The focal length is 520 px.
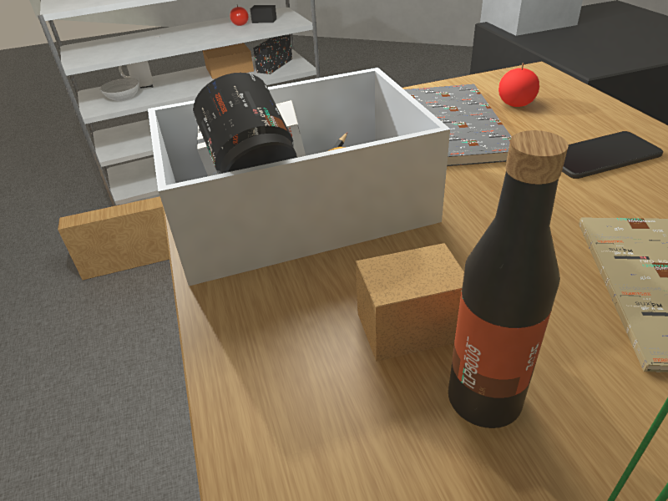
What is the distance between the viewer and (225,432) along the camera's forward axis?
41.5cm

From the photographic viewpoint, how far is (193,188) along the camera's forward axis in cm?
48.9

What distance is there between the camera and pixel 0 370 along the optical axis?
160.3 centimetres

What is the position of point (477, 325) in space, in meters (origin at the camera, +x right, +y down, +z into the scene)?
(0.096, 0.050, 0.347)

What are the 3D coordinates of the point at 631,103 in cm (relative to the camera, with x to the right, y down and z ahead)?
(79.7, -39.2, 138.7)

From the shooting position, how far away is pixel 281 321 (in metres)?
0.507

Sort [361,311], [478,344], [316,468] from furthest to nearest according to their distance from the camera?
[361,311]
[316,468]
[478,344]

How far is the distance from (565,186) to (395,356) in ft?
1.176

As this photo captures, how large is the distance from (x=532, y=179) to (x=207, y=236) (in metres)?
0.340

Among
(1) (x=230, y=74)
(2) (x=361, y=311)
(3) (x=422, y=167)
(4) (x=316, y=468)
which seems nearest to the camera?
(4) (x=316, y=468)

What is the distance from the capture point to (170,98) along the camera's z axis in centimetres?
186.3

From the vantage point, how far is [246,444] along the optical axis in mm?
406

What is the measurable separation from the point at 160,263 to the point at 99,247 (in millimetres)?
221

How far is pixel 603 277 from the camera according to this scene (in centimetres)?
52.6

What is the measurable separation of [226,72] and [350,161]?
164.1 centimetres

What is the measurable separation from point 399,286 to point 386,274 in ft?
0.063

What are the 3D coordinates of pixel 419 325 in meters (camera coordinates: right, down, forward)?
(0.073, 0.064, 0.445)

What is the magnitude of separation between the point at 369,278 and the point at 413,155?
0.558 ft

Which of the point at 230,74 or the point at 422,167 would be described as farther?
the point at 422,167

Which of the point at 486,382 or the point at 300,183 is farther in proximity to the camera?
the point at 300,183

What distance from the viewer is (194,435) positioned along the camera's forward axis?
415 millimetres

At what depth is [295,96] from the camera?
2.202 feet

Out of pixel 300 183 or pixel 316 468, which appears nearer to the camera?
pixel 316 468
